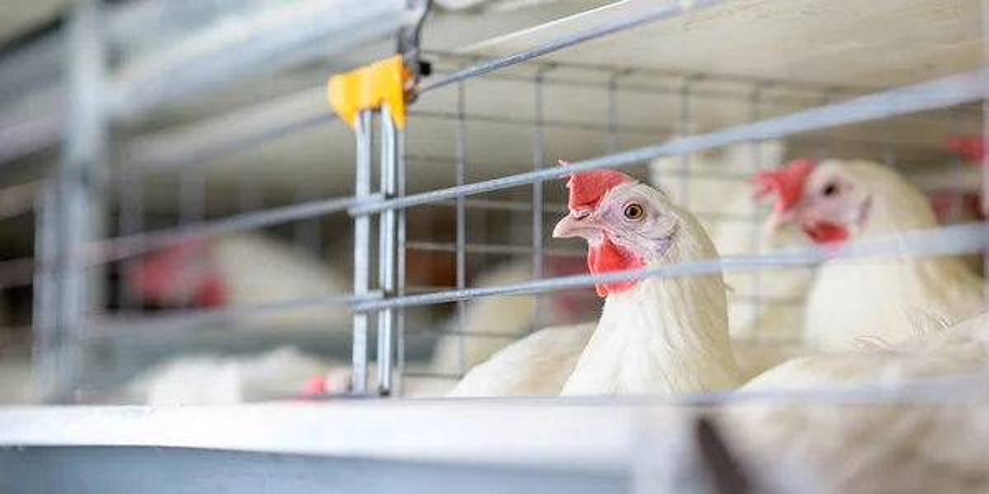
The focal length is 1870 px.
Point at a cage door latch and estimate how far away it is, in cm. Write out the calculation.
Position in the image: (371, 89)
Endpoints: (330, 99), (411, 76)
Span in pixels = sqrt((411 - 330)^2 + (99 - 76)^2) = 84 px
Actual span: about 4.9 cm
Depth = focal length * actual span / span in pixels = 1870 * 4.9 / 84 = 109.1 cm
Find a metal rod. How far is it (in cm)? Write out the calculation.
Position in the image: (462, 226)
Endpoints: (462, 81), (462, 374)
Span in pixels = 374 - 81 = 293 px
Actual span: about 17.7 cm
Depth = focal length * actual span / span in pixels = 1870 * 17.7 / 293 = 113.0 cm
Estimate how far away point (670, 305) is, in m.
1.001
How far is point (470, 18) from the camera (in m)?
1.126
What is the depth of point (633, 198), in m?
1.026
